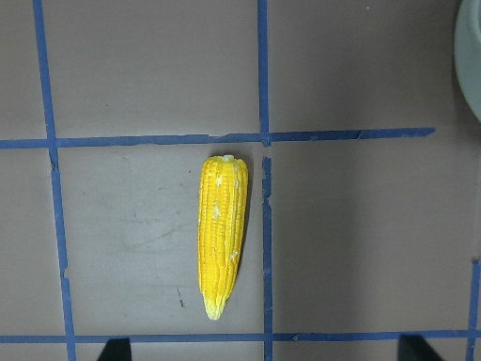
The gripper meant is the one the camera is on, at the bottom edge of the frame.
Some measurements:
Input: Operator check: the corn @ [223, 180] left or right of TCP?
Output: left
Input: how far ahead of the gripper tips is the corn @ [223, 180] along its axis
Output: Around 0.283 metres forward.
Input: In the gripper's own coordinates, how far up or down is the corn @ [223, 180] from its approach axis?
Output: Move the gripper 0.037 metres up.
